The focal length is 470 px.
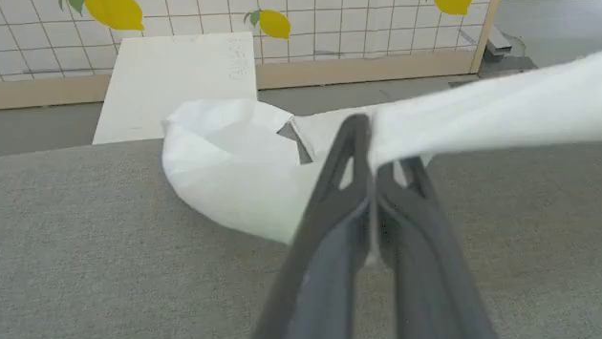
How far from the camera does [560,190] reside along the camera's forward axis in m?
0.321

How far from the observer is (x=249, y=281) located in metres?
0.288

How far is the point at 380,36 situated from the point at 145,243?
0.676m

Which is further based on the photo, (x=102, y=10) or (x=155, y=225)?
(x=102, y=10)

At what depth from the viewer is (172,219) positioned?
321 mm

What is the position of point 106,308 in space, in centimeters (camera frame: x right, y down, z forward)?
(-10.6, 7.5, 28.3)

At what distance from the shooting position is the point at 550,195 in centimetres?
31.9

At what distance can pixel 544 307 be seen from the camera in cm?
26.6

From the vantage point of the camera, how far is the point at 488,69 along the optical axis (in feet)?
3.144

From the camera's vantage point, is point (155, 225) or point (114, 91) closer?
point (155, 225)

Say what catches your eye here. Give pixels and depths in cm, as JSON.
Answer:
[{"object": "rigid white box", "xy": [174, 74], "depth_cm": 76.0}]

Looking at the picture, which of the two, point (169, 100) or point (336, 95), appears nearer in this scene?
point (169, 100)

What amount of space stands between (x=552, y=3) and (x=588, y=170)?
3.454 feet

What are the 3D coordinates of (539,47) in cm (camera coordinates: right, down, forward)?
(57.0, -28.9, 104.4)

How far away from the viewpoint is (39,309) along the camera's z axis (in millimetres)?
286

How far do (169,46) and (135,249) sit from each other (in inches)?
22.71

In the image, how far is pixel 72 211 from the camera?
1.087ft

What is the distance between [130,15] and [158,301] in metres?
0.629
